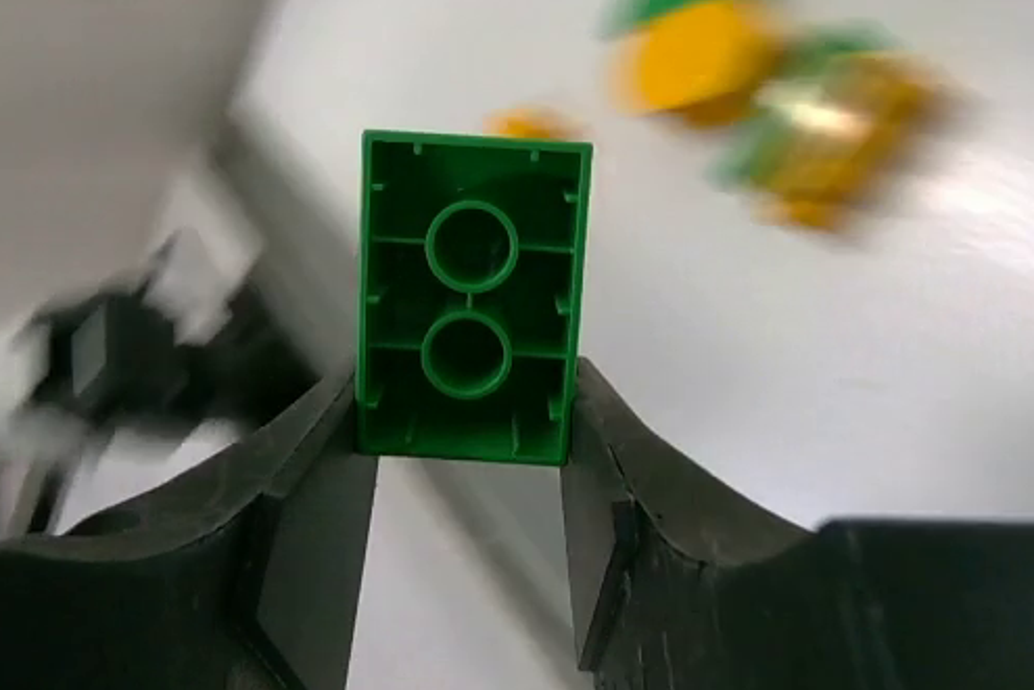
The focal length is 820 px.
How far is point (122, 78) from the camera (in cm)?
68.7
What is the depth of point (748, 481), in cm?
29.7
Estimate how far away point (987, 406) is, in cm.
24.3
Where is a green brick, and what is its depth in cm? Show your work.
Position in the image: (471, 218)
Edges: (460, 459), (478, 138)
Apparent size = √((478 − 460)² + (459 − 138)²) = 322 px
Real size ≈ 4.9 cm
Distance = focal length × real size ÷ apparent size = 820 × 4.9 ÷ 322 = 12.5 cm
